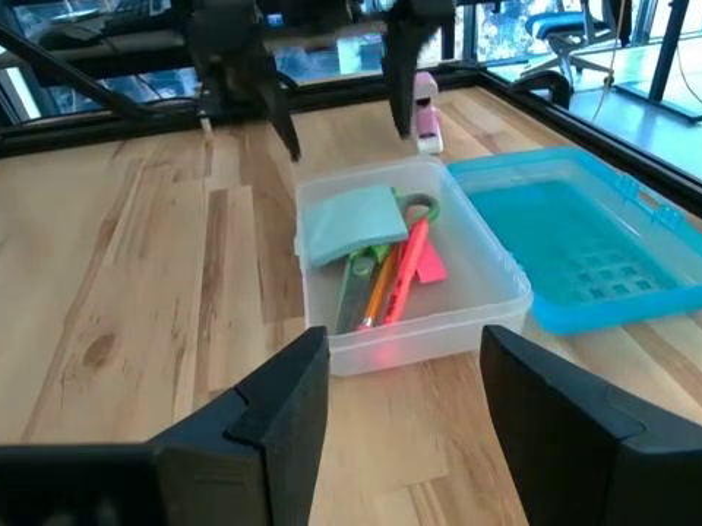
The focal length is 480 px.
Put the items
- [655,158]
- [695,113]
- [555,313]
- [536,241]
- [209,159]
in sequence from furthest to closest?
[695,113] → [209,159] → [655,158] → [536,241] → [555,313]

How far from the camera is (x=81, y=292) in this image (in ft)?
1.25

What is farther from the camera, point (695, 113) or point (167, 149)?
point (695, 113)

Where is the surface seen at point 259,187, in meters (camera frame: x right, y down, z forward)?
(-0.095, -0.079, 0.505)

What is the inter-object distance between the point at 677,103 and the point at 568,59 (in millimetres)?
753

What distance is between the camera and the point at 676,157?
91.29 inches

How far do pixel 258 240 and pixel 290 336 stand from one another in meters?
0.13

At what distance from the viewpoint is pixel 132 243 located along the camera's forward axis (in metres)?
0.43

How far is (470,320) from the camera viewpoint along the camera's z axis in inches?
10.55

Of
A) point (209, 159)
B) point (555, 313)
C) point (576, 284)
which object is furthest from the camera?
point (209, 159)

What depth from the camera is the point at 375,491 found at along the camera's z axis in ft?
0.74

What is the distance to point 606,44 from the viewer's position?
3.16 m

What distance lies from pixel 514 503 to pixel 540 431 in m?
0.17

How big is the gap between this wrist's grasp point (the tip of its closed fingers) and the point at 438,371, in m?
0.18

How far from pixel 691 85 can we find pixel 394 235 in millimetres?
3717

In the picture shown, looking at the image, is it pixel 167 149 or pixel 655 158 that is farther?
pixel 167 149

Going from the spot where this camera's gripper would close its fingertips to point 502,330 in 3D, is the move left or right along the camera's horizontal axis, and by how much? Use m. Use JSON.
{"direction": "right", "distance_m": 0.018}

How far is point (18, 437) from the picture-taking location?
27.1 cm

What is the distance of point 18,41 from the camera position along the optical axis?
59.1cm

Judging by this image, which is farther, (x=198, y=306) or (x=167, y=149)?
(x=167, y=149)

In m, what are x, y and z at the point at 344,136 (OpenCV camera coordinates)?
(-0.008, -0.159, 0.602)

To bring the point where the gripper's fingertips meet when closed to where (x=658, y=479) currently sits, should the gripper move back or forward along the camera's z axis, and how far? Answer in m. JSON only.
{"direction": "back", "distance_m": 0.058}

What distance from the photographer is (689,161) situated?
227.7 cm

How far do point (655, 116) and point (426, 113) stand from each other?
292.8 centimetres

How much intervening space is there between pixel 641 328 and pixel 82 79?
2.252ft

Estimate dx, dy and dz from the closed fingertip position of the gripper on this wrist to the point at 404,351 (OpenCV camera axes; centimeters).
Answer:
(1.7, 3.2, 16.8)

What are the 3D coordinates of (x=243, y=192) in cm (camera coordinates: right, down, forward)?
(-11.1, -7.3, 49.8)
